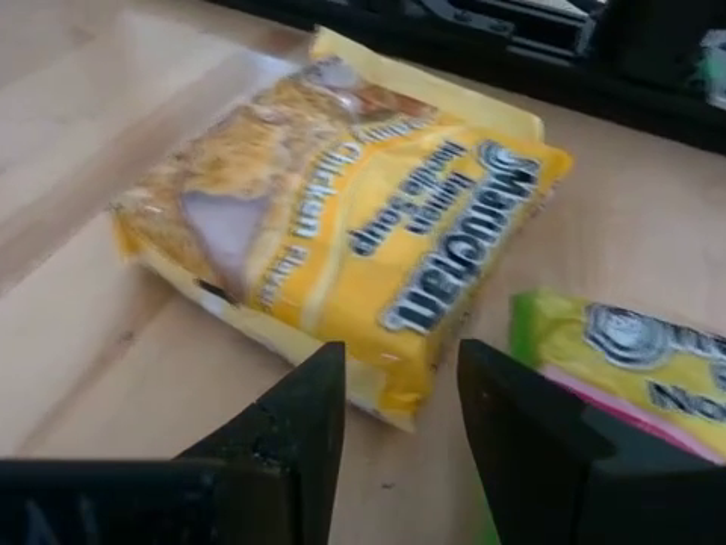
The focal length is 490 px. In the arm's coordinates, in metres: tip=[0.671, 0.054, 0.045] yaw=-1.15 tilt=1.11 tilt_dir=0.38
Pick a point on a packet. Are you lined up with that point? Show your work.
Packet: pixel (325, 218)
Going straight down, the gripper lands at: (388, 397)
Offset right in the picture: about -0.018 m
Offset up in the picture: about 0.048 m
Picture right, in the arm's axes = (cos(yaw), sin(yaw)) = (cos(-1.15), sin(-1.15)) = (0.408, -0.913)
Picture up, in the arm's axes = (-sin(yaw), cos(yaw)) = (0.913, 0.408)
Move = offset right * picture right + offset up * picture up = -0.018 * (0.408, -0.913) + 0.048 * (0.913, 0.408) = (0.036, 0.036) m
Target = tip + move = (0.671, 0.054) + (0.036, 0.036) = (0.707, 0.090) m
Length of the move = sqrt(0.036^2 + 0.036^2) = 0.051 m
Lined up (within 0.02 m)? 0.051 >= 0.02, so no
